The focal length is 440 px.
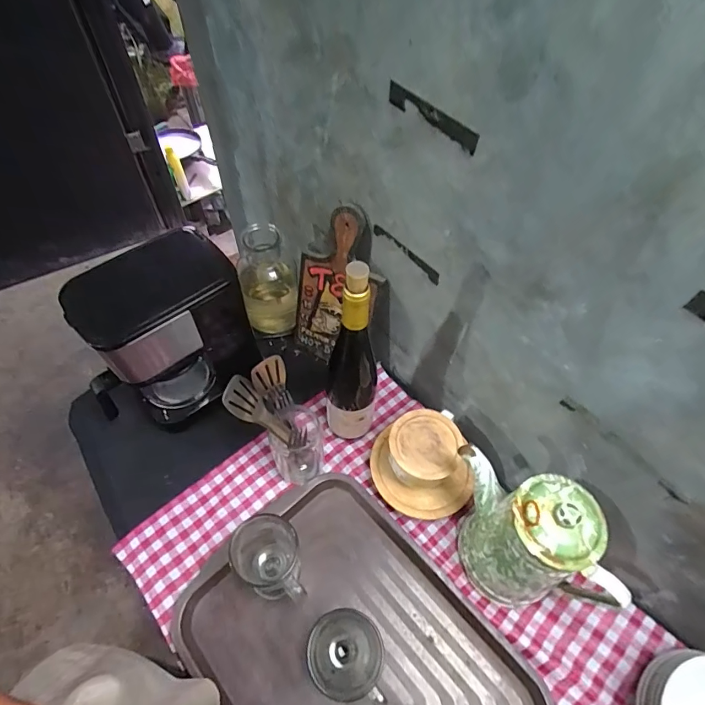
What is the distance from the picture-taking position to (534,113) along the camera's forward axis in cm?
35.4

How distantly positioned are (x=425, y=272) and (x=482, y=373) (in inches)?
6.13

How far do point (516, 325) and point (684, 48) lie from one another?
0.902 feet

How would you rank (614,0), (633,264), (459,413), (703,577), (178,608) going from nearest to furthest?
(614,0)
(633,264)
(703,577)
(178,608)
(459,413)

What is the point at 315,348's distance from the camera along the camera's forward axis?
76.2cm

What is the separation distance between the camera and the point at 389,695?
1.696ft

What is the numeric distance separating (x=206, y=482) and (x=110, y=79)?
94.7 centimetres

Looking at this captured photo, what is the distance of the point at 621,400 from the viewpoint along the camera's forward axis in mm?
432

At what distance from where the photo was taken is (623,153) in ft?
1.041

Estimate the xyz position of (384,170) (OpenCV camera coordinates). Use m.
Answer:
(0.039, -0.219, 0.526)

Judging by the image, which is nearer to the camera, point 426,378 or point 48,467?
point 426,378

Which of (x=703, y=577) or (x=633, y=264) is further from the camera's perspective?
(x=703, y=577)

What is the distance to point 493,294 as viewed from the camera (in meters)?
0.495

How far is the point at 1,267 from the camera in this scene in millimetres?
1444

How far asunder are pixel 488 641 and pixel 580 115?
579 mm

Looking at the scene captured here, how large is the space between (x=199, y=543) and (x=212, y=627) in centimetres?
10.7

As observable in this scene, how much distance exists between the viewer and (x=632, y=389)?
416 mm

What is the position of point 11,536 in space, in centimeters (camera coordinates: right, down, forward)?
(-89.9, 48.6, 115.1)

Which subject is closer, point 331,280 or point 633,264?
point 633,264

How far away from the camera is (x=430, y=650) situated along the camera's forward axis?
546mm

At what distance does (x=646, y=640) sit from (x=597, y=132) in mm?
582

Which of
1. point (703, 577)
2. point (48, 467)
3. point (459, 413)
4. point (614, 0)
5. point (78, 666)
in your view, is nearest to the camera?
point (614, 0)

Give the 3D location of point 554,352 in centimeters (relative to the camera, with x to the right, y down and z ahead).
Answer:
(21.7, 0.0, 47.0)
